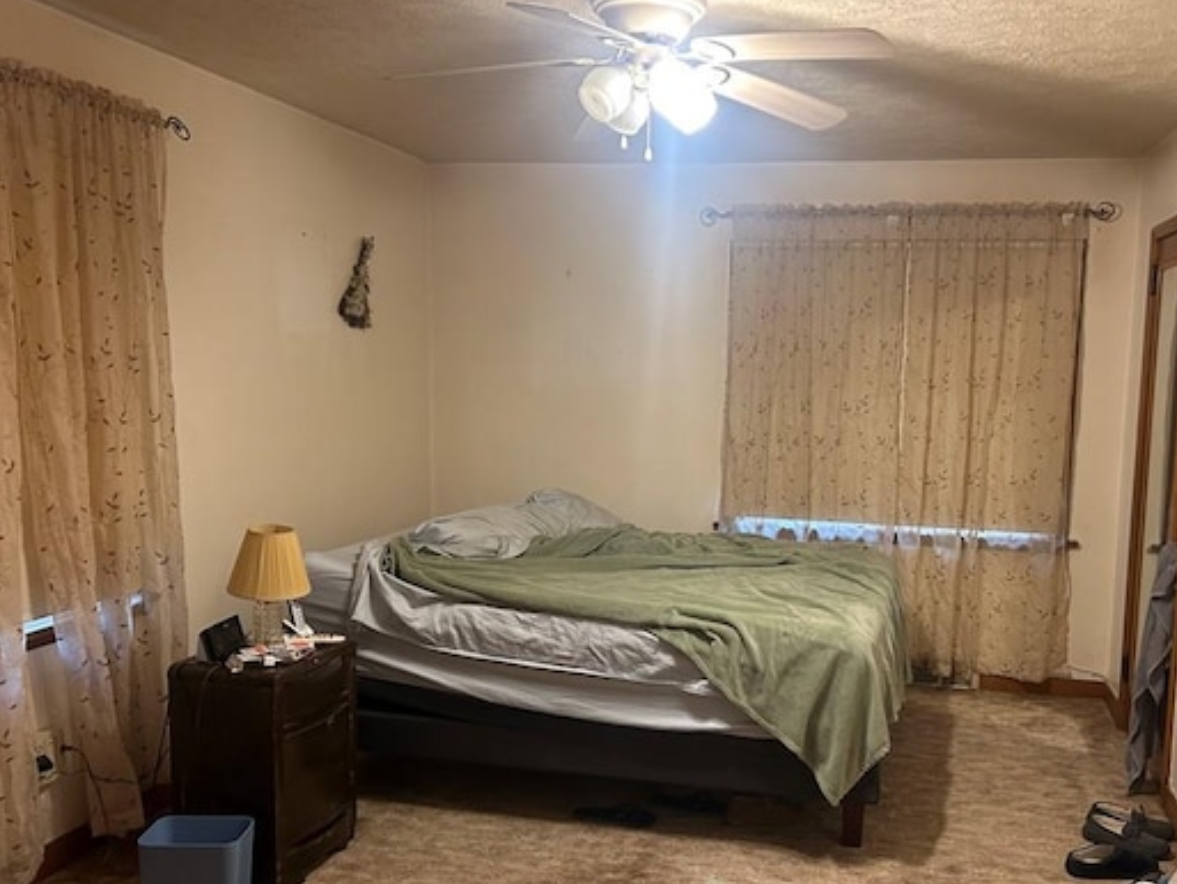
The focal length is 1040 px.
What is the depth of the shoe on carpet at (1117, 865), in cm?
305.3
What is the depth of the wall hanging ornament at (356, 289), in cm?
442.6
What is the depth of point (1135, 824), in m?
3.287
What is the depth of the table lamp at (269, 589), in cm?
293.9
